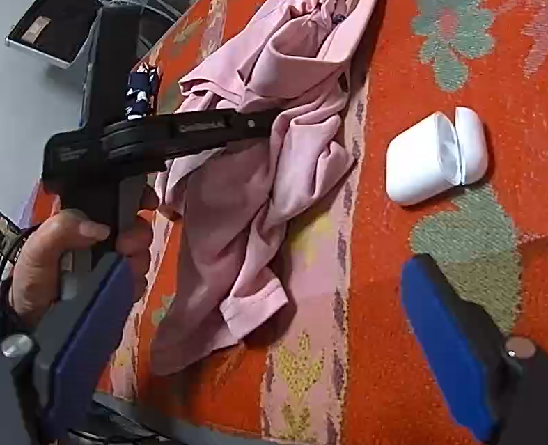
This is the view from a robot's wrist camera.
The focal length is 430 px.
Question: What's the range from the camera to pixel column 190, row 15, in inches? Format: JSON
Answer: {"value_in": 29.3}

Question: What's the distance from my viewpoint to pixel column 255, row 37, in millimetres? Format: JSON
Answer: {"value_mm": 371}

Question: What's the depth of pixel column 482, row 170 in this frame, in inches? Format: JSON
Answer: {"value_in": 7.2}

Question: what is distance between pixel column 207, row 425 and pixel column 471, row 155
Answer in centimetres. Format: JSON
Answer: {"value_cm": 24.0}

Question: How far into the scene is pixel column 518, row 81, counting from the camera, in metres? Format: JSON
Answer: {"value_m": 0.187}

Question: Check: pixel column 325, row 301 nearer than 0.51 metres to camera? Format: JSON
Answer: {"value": true}

